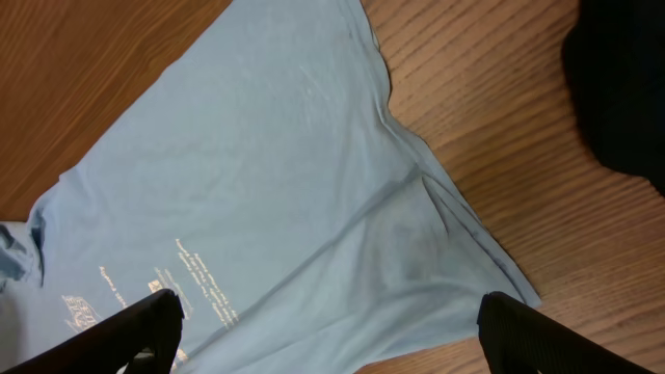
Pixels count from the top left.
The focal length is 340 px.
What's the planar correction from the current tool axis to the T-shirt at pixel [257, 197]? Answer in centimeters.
Left 6.6 cm and down 6.4 cm.
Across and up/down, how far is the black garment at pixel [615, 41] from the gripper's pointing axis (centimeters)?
Right 14.9 cm and up 6.7 cm.
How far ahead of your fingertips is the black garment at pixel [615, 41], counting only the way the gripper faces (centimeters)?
Around 12.0 cm.
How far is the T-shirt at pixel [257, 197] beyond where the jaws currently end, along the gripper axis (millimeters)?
Around 197 mm.
